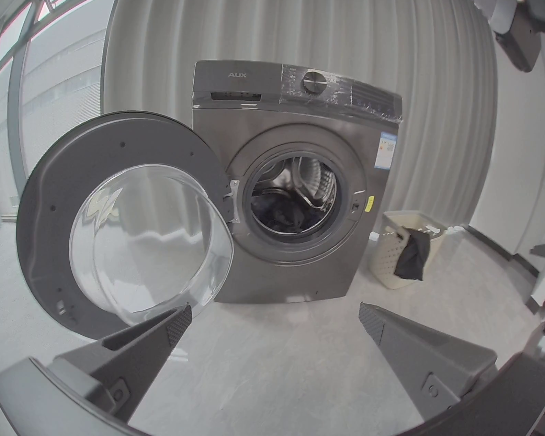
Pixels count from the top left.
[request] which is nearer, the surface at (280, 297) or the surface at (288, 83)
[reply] The surface at (288, 83) is nearer.
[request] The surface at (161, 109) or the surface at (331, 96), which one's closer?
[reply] The surface at (331, 96) is closest.
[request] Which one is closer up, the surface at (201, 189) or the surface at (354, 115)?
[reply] The surface at (201, 189) is nearer.
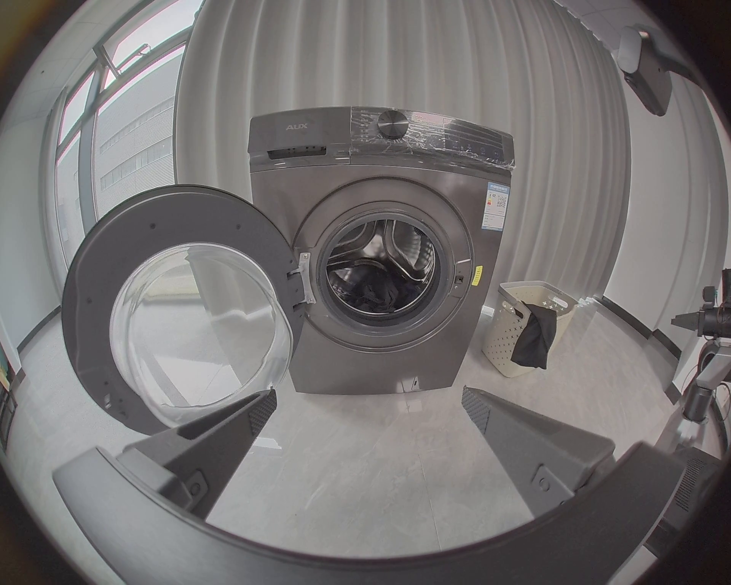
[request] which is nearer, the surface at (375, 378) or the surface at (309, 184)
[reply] The surface at (309, 184) is nearer.
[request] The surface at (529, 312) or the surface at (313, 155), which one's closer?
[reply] The surface at (313, 155) is closest.
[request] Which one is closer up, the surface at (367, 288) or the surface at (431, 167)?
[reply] The surface at (431, 167) is nearer.
